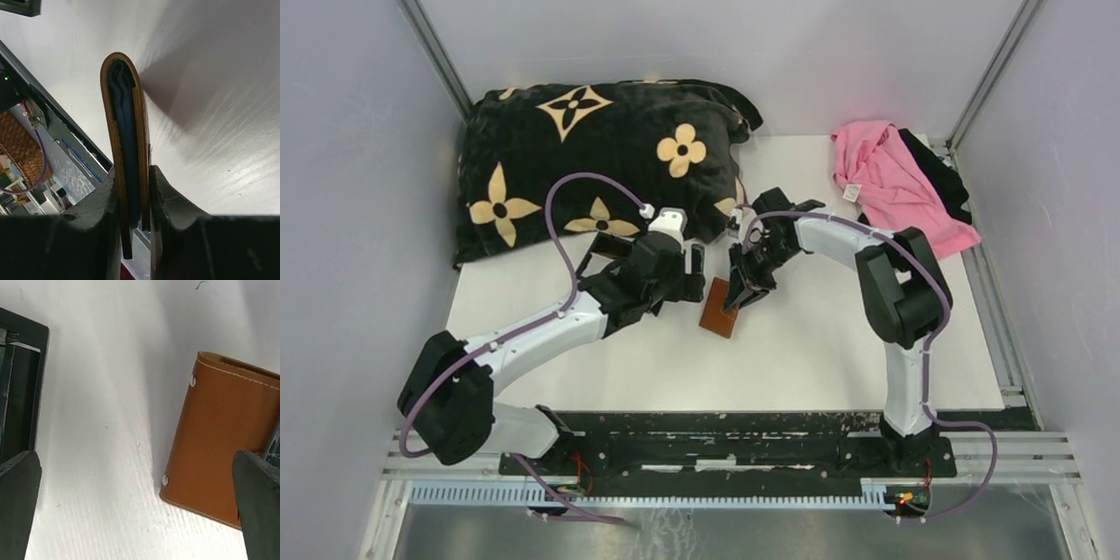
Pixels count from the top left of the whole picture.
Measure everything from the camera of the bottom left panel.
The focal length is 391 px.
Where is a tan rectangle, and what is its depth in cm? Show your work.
Pixel: (221, 436)
Edge pixels: (178, 422), (260, 452)
Size in pixels = sqrt((260 - 178)^2 + (452 - 422)^2) = 87 px
True size ≈ 4.9 cm
Depth = focal length * true size / size in pixels = 391 * 4.9 / 87 = 22.0 cm
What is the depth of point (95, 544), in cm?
25.9
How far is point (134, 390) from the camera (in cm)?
26.6
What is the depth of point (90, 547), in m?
0.26
